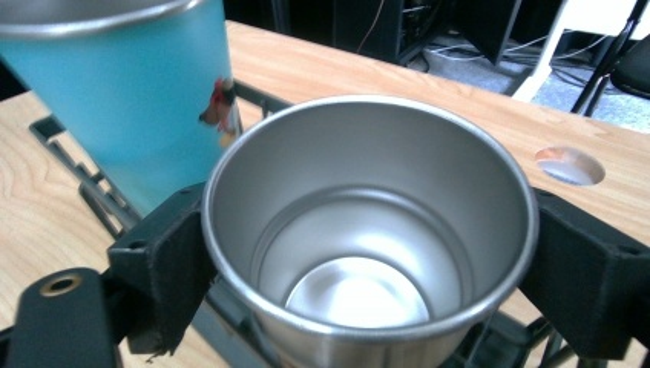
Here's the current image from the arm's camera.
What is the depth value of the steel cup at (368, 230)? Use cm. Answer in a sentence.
The z-distance from the camera to the steel cup at (368, 230) is 12.6 centimeters.
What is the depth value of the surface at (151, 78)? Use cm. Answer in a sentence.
The z-distance from the camera to the surface at (151, 78) is 10.9 centimeters.
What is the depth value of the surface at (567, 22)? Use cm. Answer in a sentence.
The z-distance from the camera to the surface at (567, 22) is 134.5 centimeters.
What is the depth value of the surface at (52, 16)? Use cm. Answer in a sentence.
The z-distance from the camera to the surface at (52, 16) is 9.5 centimeters.
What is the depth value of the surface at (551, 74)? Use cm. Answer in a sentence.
The z-distance from the camera to the surface at (551, 74) is 157.9 centimeters.
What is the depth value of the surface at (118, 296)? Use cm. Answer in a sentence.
The z-distance from the camera to the surface at (118, 296) is 5.9 centimeters.
